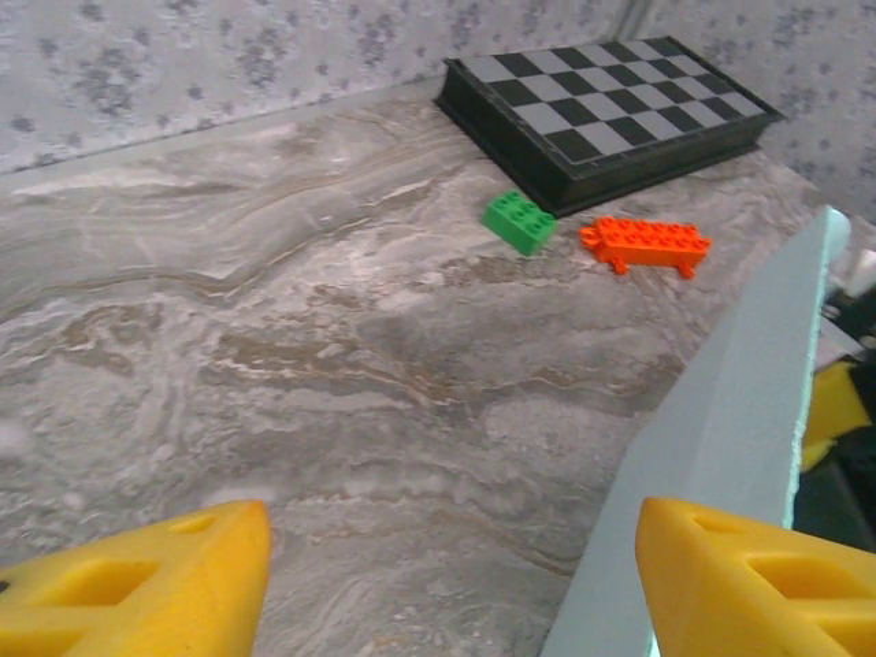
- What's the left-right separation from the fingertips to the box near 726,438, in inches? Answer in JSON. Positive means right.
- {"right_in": 3.3}
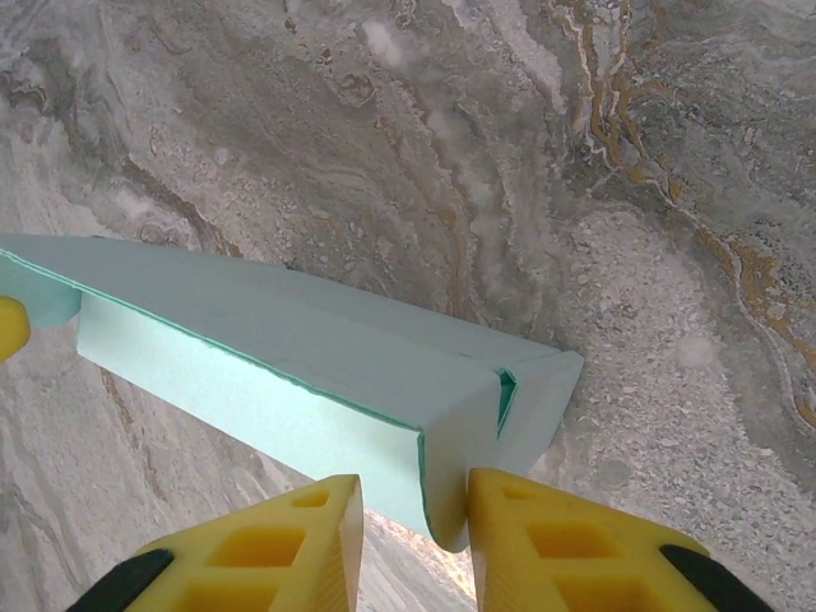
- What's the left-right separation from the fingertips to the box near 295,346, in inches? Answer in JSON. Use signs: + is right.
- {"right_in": -1.0}
